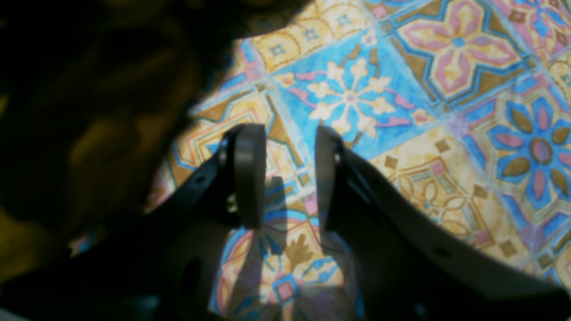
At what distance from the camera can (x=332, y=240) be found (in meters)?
0.146

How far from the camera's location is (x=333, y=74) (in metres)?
0.174

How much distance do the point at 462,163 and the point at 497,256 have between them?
0.180 feet

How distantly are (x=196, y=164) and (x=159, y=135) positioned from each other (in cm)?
3.5

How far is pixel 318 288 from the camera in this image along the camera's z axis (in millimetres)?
140

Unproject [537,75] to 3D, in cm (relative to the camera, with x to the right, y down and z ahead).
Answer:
(17.1, -5.8, 16.2)

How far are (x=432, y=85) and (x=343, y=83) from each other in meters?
0.060

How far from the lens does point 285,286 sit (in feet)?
0.465

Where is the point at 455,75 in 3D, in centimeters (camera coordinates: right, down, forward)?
(11.7, -5.9, 16.7)

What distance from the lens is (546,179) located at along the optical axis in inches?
5.66

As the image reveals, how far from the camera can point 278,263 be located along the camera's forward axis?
14.5 centimetres

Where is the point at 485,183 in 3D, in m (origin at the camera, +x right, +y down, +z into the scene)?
(0.121, 0.014, 0.146)

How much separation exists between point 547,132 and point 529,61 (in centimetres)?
5.2

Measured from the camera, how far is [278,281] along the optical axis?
14.3 centimetres

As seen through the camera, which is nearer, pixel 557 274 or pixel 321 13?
pixel 557 274

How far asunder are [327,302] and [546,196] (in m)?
0.142

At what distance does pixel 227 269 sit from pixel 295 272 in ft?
0.133

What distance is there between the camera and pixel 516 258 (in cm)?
13.5

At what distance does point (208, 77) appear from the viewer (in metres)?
0.183
